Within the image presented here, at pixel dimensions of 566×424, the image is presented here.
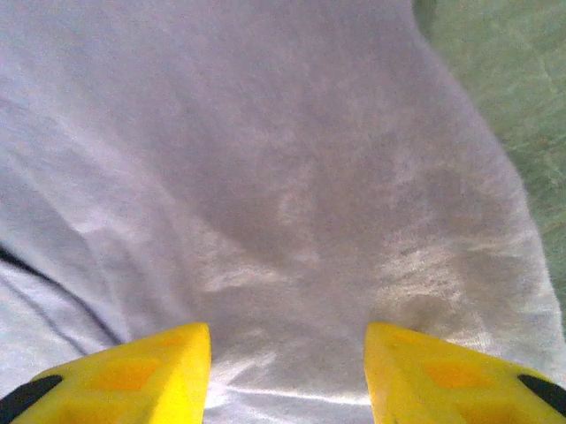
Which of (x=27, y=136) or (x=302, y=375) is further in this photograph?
(x=302, y=375)

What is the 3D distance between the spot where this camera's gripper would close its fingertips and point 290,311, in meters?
0.012

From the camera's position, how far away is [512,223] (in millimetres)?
80

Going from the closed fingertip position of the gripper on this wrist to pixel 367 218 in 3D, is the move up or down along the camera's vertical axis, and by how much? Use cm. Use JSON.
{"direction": "up", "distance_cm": 3.3}

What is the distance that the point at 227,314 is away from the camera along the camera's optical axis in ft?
0.358

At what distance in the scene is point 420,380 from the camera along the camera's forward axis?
0.063 m

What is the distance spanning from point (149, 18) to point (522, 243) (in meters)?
0.099

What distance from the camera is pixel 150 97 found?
0.081 m

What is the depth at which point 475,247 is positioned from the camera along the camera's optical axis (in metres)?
0.085

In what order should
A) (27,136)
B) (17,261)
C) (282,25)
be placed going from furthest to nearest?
(17,261) → (27,136) → (282,25)

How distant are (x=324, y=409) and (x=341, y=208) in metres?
0.080

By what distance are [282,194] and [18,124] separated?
0.236 feet

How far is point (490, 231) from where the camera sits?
0.082m

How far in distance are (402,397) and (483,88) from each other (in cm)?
6.3

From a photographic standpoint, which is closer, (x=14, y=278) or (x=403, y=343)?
(x=403, y=343)

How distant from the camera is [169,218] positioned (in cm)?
9.6

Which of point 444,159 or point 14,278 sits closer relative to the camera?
point 444,159

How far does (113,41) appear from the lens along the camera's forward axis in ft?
0.250

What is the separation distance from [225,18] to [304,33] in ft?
0.054

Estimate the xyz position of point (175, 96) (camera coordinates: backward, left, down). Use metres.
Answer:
(-0.080, 0.026, -0.026)

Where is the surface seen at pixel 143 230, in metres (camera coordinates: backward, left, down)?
(-0.099, 0.041, 0.006)

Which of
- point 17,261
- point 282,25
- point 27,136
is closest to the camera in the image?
point 282,25

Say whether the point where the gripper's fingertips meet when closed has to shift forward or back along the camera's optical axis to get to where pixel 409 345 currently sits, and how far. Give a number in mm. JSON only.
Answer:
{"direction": "back", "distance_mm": 17}

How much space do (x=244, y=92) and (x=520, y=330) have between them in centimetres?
9.6

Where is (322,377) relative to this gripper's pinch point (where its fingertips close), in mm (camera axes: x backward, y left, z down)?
(-22, -12, 21)

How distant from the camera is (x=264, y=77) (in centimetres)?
7.5

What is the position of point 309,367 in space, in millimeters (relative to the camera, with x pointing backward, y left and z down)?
(-114, -8, 53)
